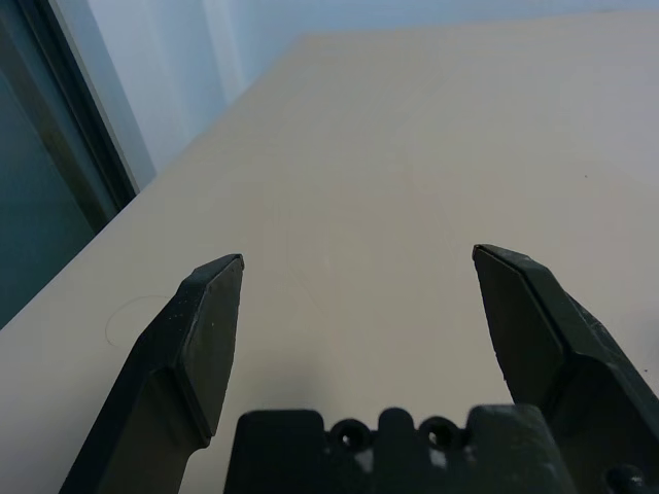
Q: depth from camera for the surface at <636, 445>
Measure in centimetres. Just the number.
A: 7
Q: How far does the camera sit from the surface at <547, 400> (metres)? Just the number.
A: 0.08
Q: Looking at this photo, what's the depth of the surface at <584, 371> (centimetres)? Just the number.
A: 8
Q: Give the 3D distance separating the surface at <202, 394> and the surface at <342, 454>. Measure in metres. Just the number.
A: 0.04
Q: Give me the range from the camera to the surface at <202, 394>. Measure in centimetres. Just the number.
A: 9
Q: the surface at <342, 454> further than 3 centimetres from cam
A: Yep
